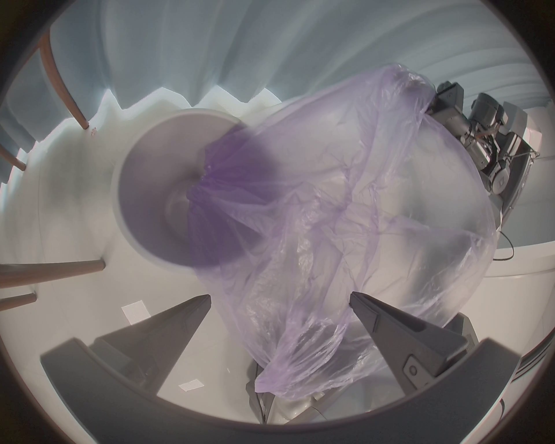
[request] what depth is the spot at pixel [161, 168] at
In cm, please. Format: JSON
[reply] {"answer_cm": 21.2}
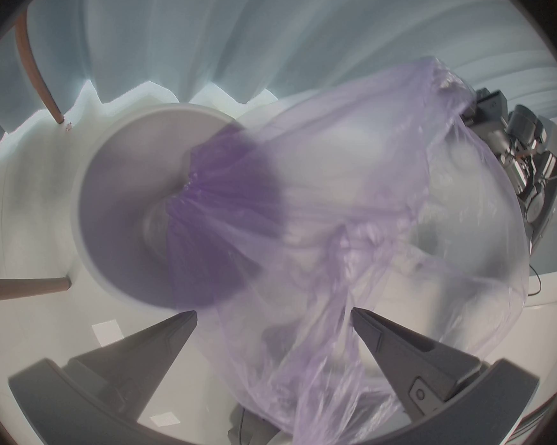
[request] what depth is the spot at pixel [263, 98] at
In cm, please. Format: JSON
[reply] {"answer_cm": 53.7}
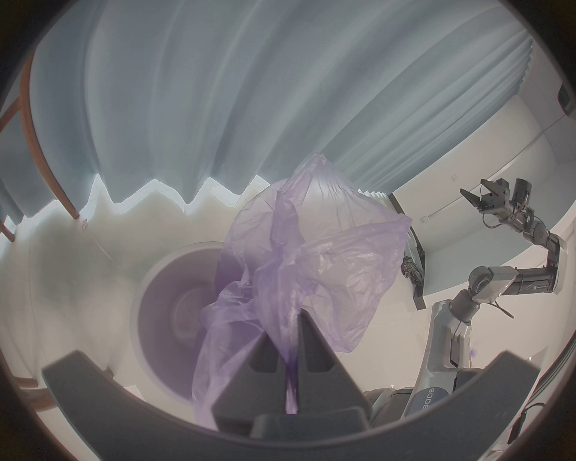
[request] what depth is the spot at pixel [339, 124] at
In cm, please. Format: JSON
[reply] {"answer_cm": 41.0}
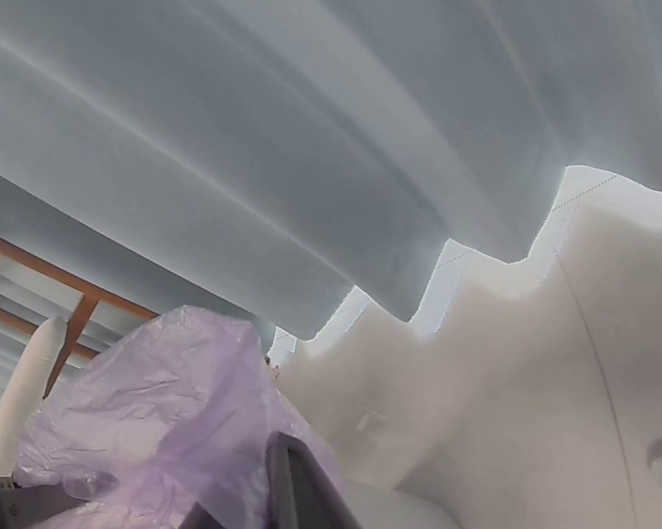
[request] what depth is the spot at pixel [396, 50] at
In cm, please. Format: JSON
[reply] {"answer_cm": 26.9}
